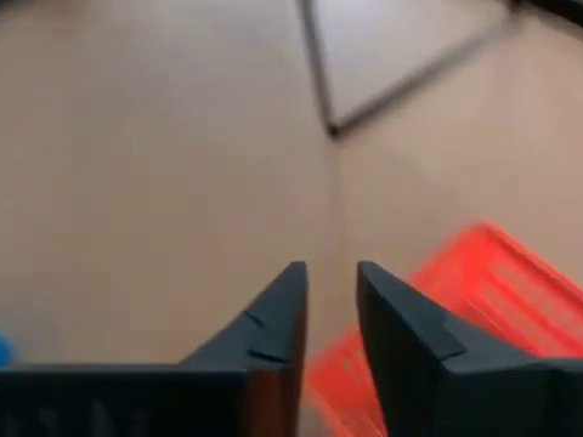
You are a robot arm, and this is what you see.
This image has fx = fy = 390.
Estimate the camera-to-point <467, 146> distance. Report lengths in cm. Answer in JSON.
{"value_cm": 24.5}
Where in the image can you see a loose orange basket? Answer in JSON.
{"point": [487, 302]}
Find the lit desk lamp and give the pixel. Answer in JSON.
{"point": null}
